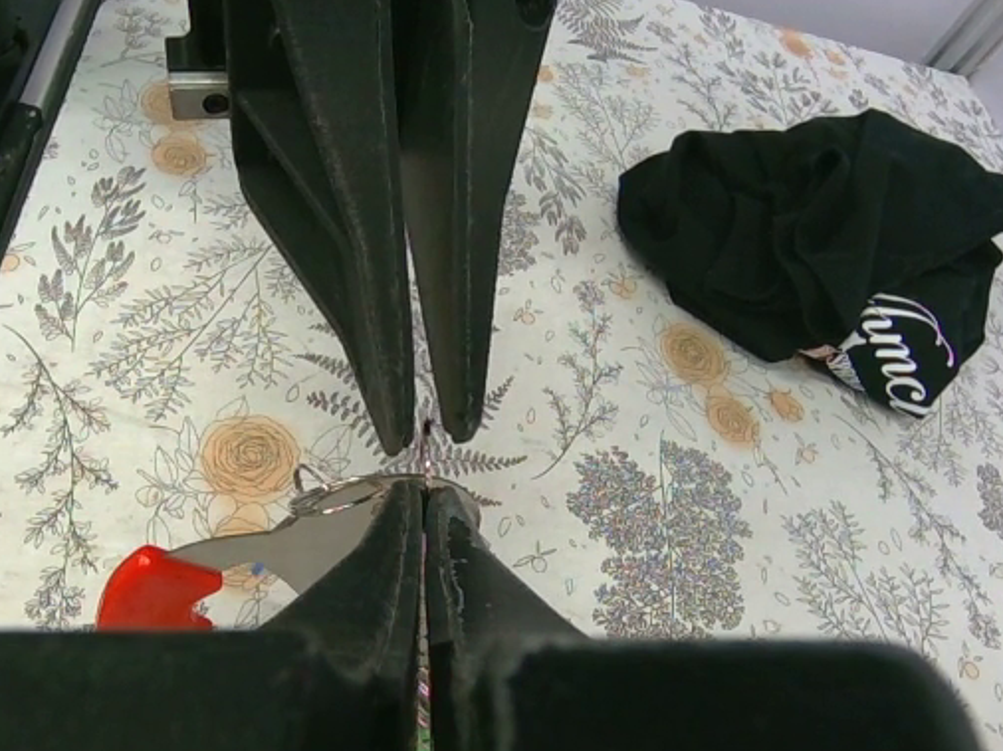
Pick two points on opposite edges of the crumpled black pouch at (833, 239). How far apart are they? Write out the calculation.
Actual size ≈ 22.0 cm
Edge pixels: (641, 161), (988, 303)
Size in the image = √((988 - 641)² + (303 - 161)²) = 375 px
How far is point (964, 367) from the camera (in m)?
0.464
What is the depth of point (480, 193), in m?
0.138
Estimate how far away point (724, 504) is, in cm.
36.0
